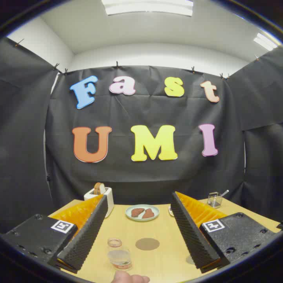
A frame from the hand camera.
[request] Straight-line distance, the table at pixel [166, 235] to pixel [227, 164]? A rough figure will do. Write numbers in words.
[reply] Thirty-five inches
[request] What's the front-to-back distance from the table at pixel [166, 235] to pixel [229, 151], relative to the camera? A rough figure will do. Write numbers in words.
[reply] Twenty-three inches
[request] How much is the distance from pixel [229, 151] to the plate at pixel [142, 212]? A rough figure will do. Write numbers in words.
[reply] Thirty-eight inches
